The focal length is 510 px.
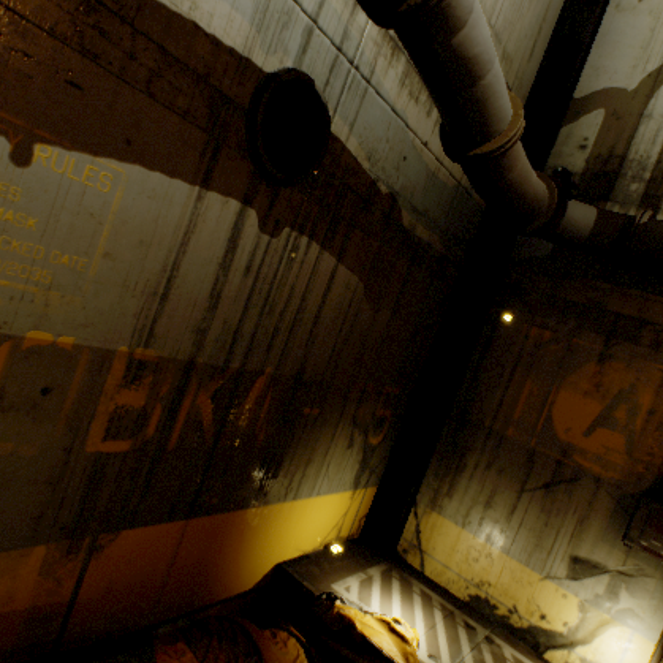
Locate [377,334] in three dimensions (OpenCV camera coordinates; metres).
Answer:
(0.51, 0.03, 5.79)

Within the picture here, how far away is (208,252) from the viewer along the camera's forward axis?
3621 mm

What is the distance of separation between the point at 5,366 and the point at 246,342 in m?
1.80

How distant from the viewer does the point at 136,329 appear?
3.38 m

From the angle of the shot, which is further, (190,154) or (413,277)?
(413,277)

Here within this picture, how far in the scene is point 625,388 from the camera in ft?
19.2

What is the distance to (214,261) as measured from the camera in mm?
3690

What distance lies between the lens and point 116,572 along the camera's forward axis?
3921mm

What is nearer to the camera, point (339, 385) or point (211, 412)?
point (211, 412)

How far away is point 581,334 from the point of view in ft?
20.3

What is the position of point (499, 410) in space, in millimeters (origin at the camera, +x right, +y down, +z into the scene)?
(2147, 1015, 6578)

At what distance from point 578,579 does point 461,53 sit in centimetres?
561

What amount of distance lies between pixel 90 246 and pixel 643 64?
6809 mm

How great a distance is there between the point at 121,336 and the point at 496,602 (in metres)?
5.54

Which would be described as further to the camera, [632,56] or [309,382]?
[632,56]

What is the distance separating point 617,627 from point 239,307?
208 inches

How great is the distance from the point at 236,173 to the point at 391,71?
6.38 ft

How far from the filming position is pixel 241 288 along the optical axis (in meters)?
3.98

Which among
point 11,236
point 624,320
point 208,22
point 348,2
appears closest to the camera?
point 11,236

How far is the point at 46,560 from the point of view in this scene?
3.41 m

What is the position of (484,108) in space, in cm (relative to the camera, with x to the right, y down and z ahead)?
(109, -159, 363)

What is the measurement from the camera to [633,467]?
5.68 meters

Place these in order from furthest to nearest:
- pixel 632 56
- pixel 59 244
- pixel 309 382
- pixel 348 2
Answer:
pixel 632 56 → pixel 309 382 → pixel 348 2 → pixel 59 244
